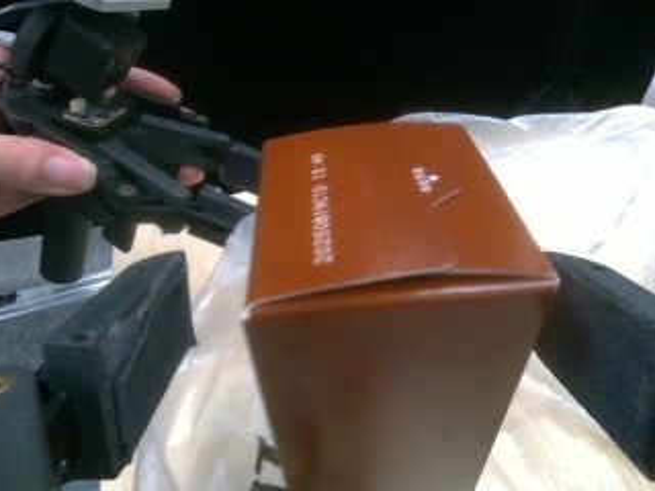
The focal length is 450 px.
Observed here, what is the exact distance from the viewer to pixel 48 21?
0.597 ft

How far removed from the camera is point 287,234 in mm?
74

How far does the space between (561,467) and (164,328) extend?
21.8 cm

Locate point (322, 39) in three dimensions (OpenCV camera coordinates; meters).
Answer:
(-0.013, -0.515, 1.110)

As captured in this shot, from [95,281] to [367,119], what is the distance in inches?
36.51

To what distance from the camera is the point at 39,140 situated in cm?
18.7

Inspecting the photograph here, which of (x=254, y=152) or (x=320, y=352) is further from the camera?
(x=254, y=152)

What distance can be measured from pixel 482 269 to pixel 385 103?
1.29 metres

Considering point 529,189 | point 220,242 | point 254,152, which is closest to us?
point 529,189

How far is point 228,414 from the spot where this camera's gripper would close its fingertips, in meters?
0.09

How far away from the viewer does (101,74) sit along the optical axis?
204 millimetres

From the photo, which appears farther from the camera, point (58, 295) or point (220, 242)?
point (58, 295)

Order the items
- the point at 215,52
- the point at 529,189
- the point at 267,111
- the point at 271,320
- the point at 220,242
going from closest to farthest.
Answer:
the point at 271,320, the point at 529,189, the point at 220,242, the point at 215,52, the point at 267,111

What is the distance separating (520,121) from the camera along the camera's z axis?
0.584 ft

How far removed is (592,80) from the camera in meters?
1.26

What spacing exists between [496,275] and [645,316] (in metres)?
0.03

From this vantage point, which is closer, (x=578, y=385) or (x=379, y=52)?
(x=578, y=385)

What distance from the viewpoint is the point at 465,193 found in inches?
3.13

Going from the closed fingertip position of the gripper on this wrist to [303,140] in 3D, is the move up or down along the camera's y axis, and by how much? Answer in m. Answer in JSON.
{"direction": "up", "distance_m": 0.032}

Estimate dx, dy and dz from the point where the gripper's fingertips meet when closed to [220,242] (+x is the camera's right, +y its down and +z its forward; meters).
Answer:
(-0.057, -0.010, 0.097)

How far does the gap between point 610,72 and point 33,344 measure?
66.55 inches

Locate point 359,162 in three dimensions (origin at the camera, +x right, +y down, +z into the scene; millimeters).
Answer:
(6, -17, 89)

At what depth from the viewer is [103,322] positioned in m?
0.07

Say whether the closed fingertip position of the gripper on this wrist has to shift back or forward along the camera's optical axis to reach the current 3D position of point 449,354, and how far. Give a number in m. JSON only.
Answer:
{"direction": "back", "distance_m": 0.038}

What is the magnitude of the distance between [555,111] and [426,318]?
1565 mm

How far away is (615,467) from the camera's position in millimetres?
215

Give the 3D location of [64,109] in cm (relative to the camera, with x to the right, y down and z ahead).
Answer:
(-12.1, -6.3, 20.1)
